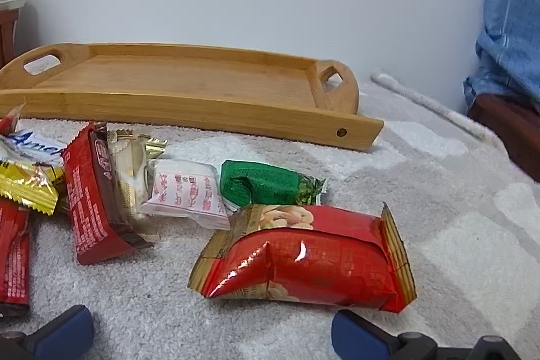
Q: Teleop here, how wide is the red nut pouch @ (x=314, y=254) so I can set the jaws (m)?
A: ~0.041 m
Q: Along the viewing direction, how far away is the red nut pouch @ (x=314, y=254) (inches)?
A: ~5.6 in
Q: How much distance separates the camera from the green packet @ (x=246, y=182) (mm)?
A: ~196 mm
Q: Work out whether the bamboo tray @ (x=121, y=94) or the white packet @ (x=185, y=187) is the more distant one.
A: the bamboo tray
